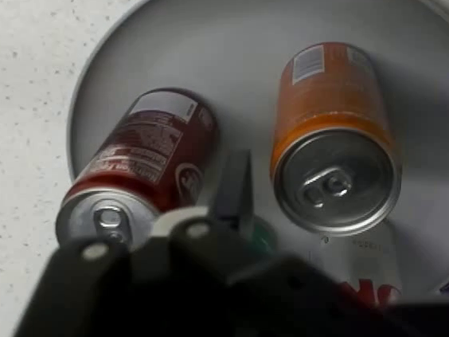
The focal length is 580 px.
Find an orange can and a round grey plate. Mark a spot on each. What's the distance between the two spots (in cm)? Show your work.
Orange can: pixel (334, 169), depth ≈ 23.7 cm
Round grey plate: pixel (207, 40), depth ≈ 32.5 cm
Offset across the image ≈ 9.1 cm
Depth offset = 32.5 - 23.7 = 8.8 cm
Straight-line distance = √(offset across the image² + depth offset²) = √(9.1² + 8.8²) = 12.7 cm
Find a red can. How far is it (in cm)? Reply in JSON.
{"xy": [139, 179], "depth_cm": 26.0}
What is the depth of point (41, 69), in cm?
34.1
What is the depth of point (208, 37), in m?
0.324
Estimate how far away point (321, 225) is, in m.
0.248
